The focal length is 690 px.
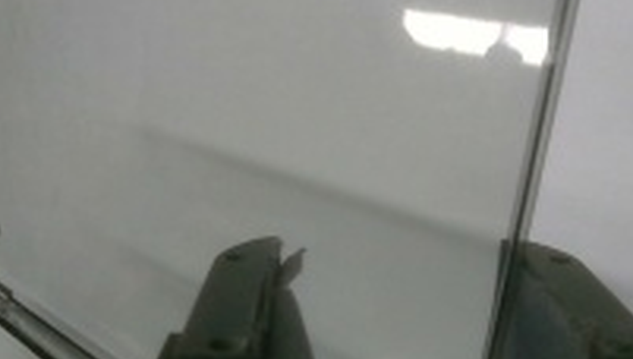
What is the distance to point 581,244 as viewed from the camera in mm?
174

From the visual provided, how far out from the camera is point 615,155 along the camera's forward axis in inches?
7.14

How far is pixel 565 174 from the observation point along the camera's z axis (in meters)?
0.186

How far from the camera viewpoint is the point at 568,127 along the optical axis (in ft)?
0.631

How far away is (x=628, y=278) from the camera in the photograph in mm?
164

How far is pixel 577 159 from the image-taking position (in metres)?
0.186

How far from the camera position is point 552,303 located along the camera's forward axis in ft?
0.269

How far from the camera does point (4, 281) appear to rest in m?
0.210

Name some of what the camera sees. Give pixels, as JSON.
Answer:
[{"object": "raised lid", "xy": [259, 105]}]
